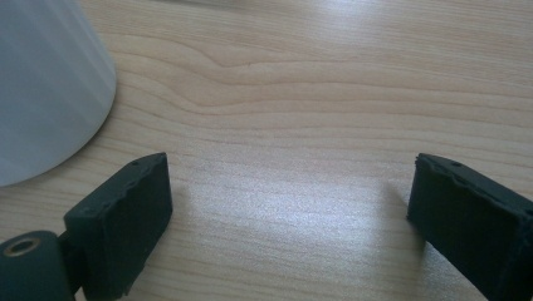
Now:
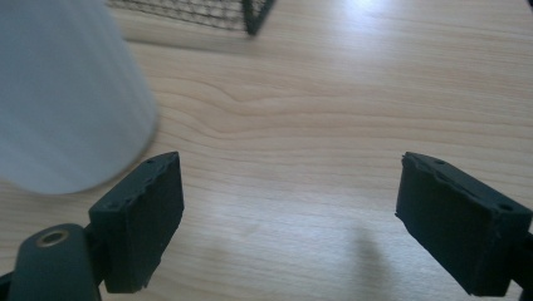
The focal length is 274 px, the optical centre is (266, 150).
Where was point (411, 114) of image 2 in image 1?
[434, 86]
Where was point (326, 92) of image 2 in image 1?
[331, 56]
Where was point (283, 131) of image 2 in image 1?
[280, 104]
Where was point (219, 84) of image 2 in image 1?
[198, 45]
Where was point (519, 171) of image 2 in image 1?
out of view
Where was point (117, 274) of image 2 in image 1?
on the gripper
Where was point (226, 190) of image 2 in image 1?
[209, 180]
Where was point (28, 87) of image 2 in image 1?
out of view
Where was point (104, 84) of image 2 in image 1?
[21, 32]
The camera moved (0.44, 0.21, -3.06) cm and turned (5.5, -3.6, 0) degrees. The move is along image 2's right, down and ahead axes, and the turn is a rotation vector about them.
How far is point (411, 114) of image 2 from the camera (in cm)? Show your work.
In image 1: (434, 86)
Lens distortion: small
Corrected for the turn = (434, 86) rotated by (-5.5, 3.6, 0) degrees = (455, 111)
Parallax in x = 455 − 411 = 44 px
Pixels from centre = 455 − 266 = 189 px
Depth = (focal length × move right − pixels from centre × move ahead) ÷ parallax = (274 × 0.44 − 189 × (-3.06)) ÷ 44 = (120.56 − (-578.34)) ÷ 44 = 698.9 ÷ 44 = 15.9 cm
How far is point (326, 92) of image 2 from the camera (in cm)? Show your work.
In image 1: (331, 56)
Lens distortion: small
Corrected for the turn = (331, 56) rotated by (-5.5, 3.6, 0) degrees = (347, 83)
Parallax in x = 347 − 326 = 21 px
Pixels from centre = 347 − 266 = 81 px
Depth = (focal length × move right − pixels from centre × move ahead) ÷ parallax = (274 × 0.44 − 81 × (-3.06)) ÷ 21 = (120.56 − (-247.86)) ÷ 21 = 368.42 ÷ 21 = 17.5 cm
